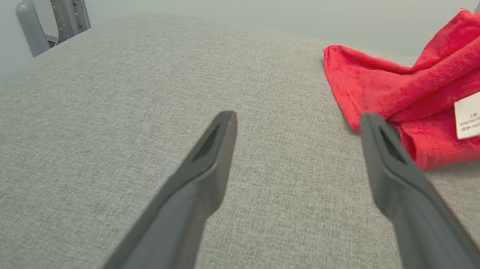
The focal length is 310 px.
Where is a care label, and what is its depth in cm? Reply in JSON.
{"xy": [475, 113], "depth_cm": 22.0}
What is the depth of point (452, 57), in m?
0.228
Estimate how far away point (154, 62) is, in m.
0.338
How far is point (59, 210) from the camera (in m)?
0.192
